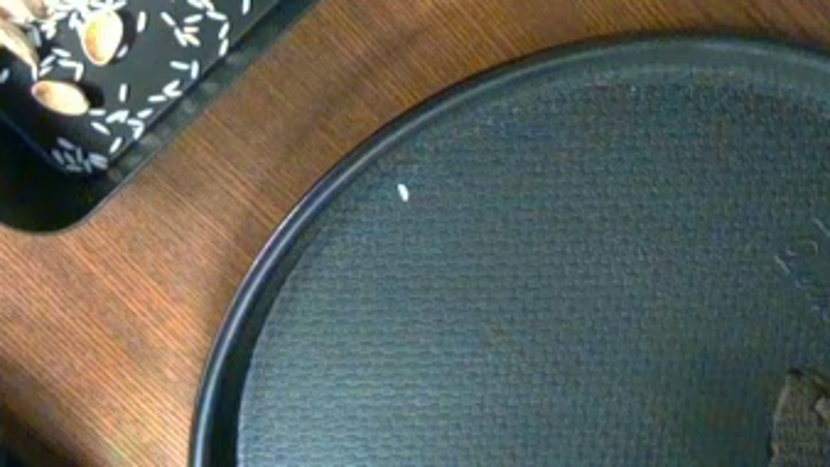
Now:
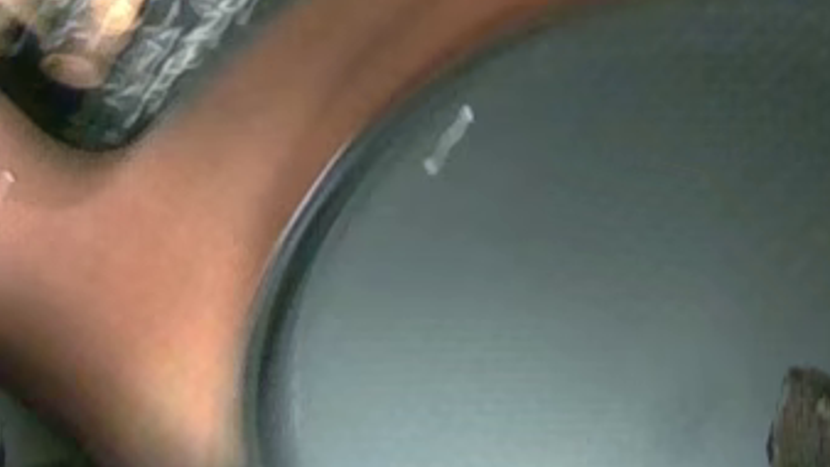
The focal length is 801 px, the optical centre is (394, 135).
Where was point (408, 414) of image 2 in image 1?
[364, 455]
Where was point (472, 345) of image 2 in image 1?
[425, 389]
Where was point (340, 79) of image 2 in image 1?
[296, 136]
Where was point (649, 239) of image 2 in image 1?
[593, 289]
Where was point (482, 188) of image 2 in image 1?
[432, 239]
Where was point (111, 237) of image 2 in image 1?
[77, 285]
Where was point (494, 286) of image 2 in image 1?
[445, 333]
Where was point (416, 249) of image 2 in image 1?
[369, 298]
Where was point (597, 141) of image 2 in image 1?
[542, 195]
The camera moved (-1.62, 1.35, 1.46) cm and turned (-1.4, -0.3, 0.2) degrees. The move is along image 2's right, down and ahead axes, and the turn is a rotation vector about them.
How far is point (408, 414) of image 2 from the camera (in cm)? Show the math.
Match in image 1: (364, 455)
Lens distortion: small
With the camera's turn undone = (364, 455) rotated by (1.4, 0.3, -0.2) degrees = (370, 433)
Shift in x = 370 − 408 = -38 px
Pixels from centre = 370 − 394 = -24 px
Depth = (focal length × move right − pixels from centre × move ahead) / shift = (801 × (-1.62) − (-24) × 1.46) / (-38) = (-1297.62 − (-35.04)) / (-38) = -1262.58 / (-38) = 33.2 cm
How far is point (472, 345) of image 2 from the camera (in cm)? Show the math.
Match in image 1: (425, 389)
Lens distortion: small
With the camera's turn undone = (425, 389) rotated by (1.4, 0.3, -0.2) degrees = (430, 368)
Shift in x = 430 − 472 = -42 px
Pixels from centre = 430 − 394 = 36 px
Depth = (focal length × move right − pixels from centre × move ahead) / shift = (801 × (-1.62) − 36 × 1.46) / (-42) = (-1297.62 − 52.56) / (-42) = -1350.18 / (-42) = 32.1 cm
